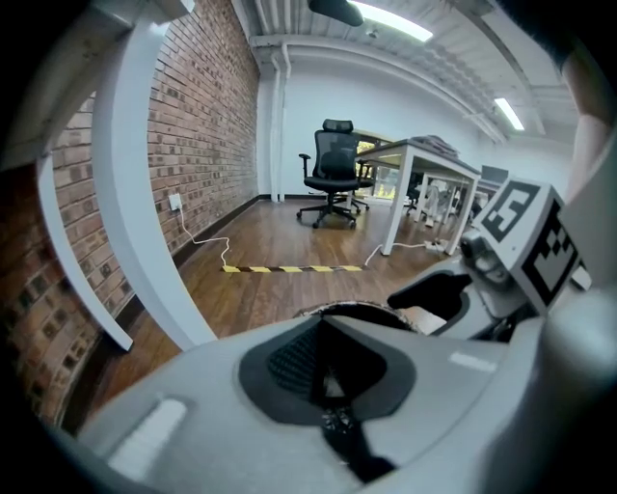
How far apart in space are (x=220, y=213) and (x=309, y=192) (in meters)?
1.57

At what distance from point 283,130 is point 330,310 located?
2411 mm

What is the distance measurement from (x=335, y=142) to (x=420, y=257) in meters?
1.39

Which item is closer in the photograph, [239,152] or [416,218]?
[239,152]

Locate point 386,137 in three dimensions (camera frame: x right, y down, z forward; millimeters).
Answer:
(1269, -1956, 2116)

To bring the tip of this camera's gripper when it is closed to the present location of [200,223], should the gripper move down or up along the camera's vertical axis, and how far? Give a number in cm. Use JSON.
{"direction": "up", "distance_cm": 21.4}

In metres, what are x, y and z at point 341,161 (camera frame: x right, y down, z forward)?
(0.277, -0.900, 1.416)

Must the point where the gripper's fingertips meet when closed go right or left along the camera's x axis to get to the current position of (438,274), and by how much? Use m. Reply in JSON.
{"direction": "right", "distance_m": 0.132}

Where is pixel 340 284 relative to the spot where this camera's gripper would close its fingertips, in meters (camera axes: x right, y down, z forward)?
(0.113, 0.133, 0.571)

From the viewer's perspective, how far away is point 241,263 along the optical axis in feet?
2.51

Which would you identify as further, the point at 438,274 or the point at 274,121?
the point at 274,121

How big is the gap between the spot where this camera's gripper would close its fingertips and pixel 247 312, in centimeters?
51.4

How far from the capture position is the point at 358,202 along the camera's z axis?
2.17 metres

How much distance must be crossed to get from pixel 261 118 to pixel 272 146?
595 mm

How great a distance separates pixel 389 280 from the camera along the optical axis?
718mm

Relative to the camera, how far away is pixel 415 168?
1.15 meters

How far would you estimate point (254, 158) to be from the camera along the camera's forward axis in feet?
6.44

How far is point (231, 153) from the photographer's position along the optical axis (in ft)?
4.10

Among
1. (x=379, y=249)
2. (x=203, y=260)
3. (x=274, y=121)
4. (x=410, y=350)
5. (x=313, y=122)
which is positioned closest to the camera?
(x=410, y=350)

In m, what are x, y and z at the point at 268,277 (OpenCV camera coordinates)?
(-0.233, 0.158, 0.688)

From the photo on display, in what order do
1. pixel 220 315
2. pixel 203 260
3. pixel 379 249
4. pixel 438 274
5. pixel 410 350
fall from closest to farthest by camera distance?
pixel 410 350 → pixel 438 274 → pixel 220 315 → pixel 203 260 → pixel 379 249

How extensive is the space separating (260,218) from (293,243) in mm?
684

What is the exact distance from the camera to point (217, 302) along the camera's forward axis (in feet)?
1.68

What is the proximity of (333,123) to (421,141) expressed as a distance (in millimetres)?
1052

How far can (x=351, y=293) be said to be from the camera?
628mm

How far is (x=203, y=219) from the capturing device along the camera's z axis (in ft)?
3.04

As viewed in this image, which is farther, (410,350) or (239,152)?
(239,152)
